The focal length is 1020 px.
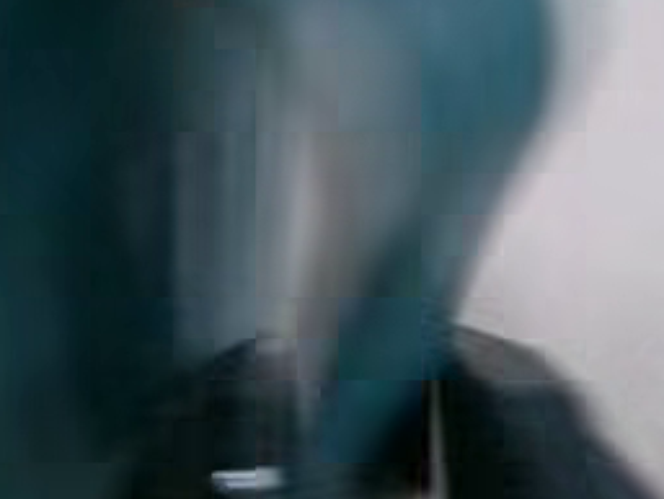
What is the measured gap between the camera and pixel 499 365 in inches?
3.20

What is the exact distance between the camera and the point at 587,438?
7.7cm

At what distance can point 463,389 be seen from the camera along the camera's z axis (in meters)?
0.080

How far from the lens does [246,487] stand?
0.236 feet
